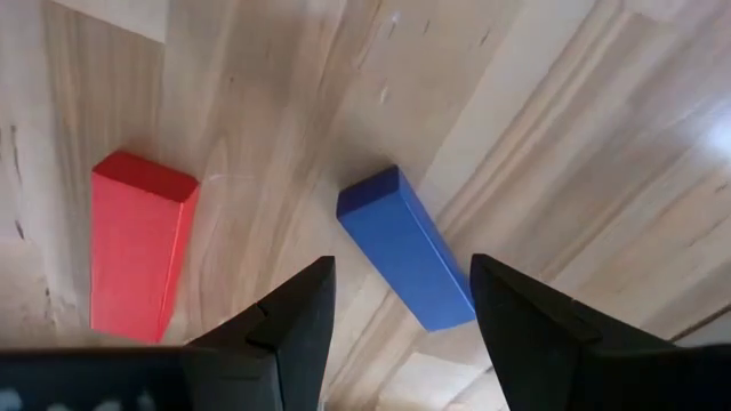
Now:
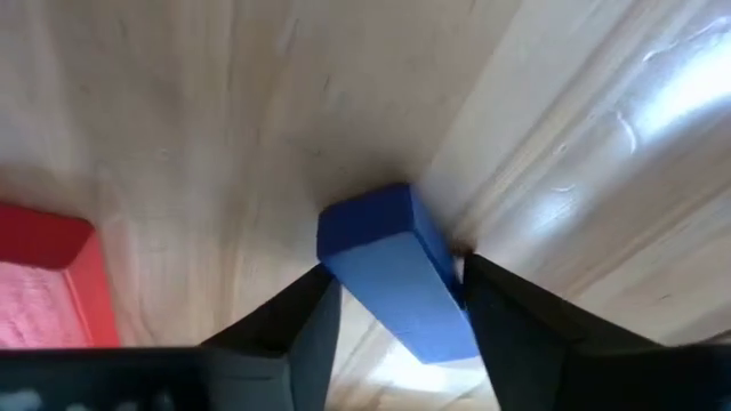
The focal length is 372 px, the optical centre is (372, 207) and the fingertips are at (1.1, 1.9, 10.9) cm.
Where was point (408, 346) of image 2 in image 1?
[417, 317]
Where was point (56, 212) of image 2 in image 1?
[175, 169]
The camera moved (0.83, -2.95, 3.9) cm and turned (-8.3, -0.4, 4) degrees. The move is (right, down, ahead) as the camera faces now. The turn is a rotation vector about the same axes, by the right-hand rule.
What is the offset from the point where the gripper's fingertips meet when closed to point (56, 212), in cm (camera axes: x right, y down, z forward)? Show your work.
In image 1: (175, 169)
Lens distortion: small
With the camera's turn undone = (175, 169) rotated by (8.3, 0.4, -4) degrees = (170, 128)
Shift in x = 170 - 56 = 114 px
Pixels from centre = 170 - 372 = -202 px
Depth = (focal length * move right - pixels from centre * move ahead) / shift = (372 * 0.83 - (-202) * 3.9) / 114 = (308.76 - (-787.8)) / 114 = 1096.56 / 114 = 9.6 cm
Right of the camera = (x - centre x) * depth / focal length = (56 - 372) * 9.6 / 372 = -8.2 cm
Down from the camera = (y - centre y) * depth / focal length = (212 - 207) * 9.6 / 372 = 0.1 cm
From the fingertips = (right, down, depth) - fingertips = (-8.2, 0.1, 9.6) - (1.1, 1.9, 10.9) = (-9.3, -1.8, -1.3) cm
Would closing now pinch that exact spot? no
